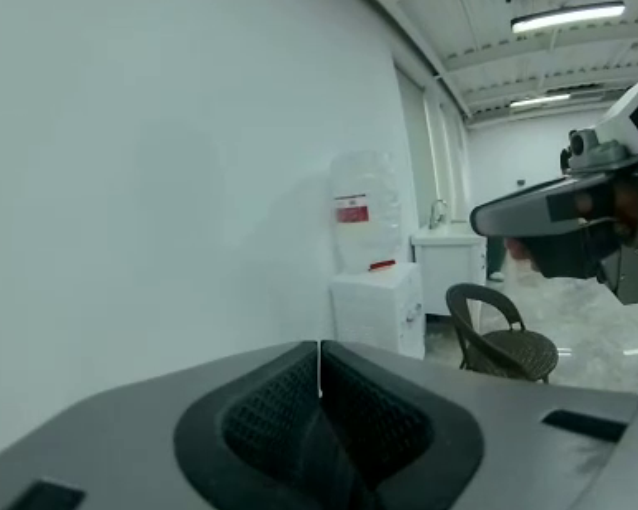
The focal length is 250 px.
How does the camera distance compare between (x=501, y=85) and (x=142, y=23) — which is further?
(x=501, y=85)

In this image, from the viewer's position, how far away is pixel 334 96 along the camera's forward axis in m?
1.164

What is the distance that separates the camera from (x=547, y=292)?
86.27 inches

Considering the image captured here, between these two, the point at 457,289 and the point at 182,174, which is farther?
the point at 457,289

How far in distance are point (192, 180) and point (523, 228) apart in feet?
2.470

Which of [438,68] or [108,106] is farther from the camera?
[438,68]

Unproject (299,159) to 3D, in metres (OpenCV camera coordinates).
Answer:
(-0.080, -0.397, 0.986)

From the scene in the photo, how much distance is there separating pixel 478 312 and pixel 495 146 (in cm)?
511.2

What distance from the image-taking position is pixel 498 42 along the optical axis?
2240mm

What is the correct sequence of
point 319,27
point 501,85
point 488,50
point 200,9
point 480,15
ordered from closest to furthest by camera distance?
point 200,9
point 319,27
point 480,15
point 488,50
point 501,85

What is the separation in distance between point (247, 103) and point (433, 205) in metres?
2.021

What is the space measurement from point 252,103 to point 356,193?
517mm

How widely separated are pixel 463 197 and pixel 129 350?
511.2 centimetres

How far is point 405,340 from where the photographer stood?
982 millimetres

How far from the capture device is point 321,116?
3.562ft

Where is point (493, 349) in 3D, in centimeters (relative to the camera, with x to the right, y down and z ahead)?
(64.2, 36.8, 81.5)

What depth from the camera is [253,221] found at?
2.714ft

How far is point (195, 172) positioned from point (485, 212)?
730 mm

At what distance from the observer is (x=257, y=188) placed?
0.832m

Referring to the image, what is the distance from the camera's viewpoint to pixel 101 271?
49.8 cm

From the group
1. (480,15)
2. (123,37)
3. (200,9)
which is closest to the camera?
(123,37)

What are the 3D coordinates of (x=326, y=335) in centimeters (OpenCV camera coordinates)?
(3.3, 36.3, 111.3)

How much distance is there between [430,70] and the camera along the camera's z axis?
2.831 meters
